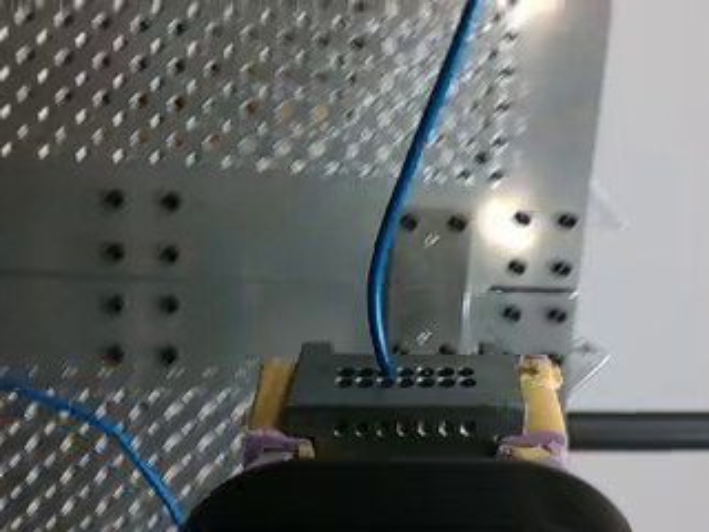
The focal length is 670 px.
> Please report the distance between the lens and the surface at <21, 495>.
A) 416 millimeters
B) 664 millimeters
A)
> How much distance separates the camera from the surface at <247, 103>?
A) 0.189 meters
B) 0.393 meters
B)
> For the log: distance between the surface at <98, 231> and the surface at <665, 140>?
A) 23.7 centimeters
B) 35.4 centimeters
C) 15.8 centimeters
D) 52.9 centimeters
B)
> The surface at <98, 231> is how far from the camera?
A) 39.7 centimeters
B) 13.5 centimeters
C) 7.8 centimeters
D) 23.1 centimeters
A)
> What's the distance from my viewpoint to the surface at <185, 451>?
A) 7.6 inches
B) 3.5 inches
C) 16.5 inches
C)
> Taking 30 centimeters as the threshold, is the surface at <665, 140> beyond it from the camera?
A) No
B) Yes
B)
